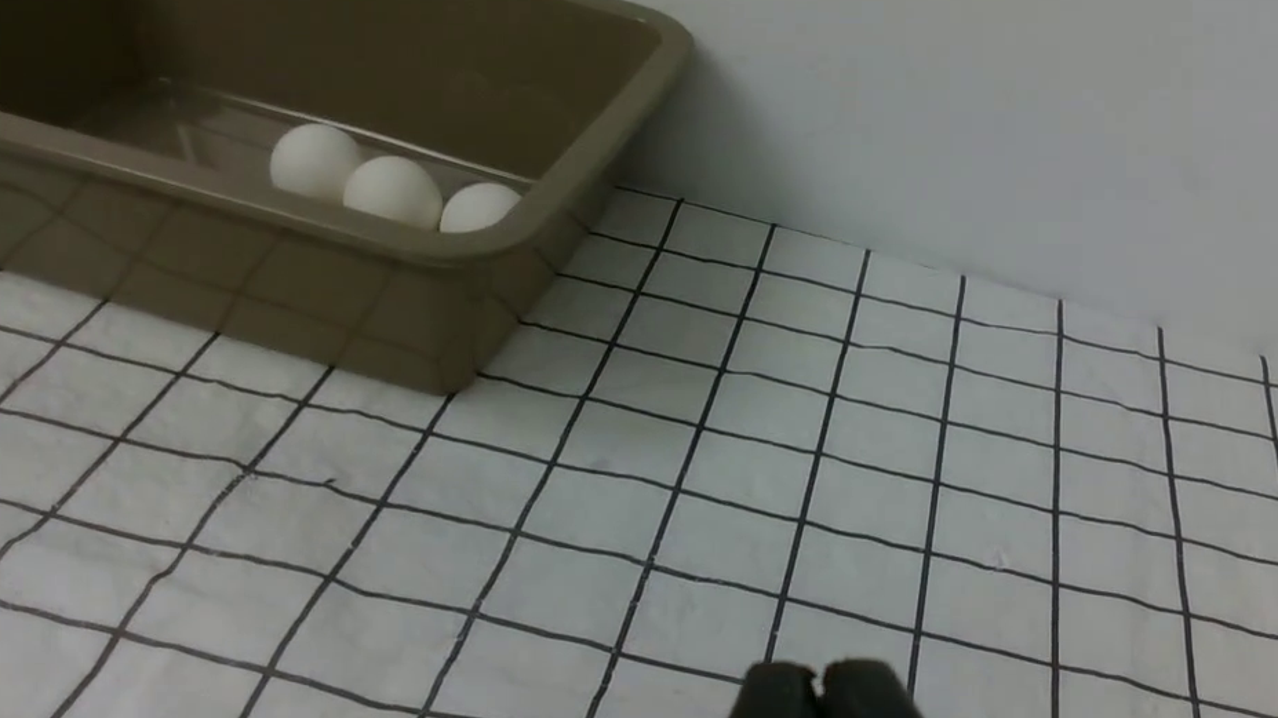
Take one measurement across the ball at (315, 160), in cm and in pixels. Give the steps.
Physical span ≈ 3.4 cm
Edge pixels: (274, 150), (354, 170)
Apparent span = √((354 - 274)² + (170 - 150)²) = 82 px
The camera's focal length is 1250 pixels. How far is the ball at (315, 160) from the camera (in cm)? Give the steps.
Distance = focal length · physical span / apparent span = 1250 · 3.4 / 82 = 51.8 cm
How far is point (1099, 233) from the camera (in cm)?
57.8
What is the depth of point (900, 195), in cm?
59.1
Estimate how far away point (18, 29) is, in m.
0.539
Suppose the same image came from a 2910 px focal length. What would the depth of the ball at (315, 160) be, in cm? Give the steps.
Distance = focal length · physical span / apparent span = 2910 · 3.4 / 82 = 120.7 cm
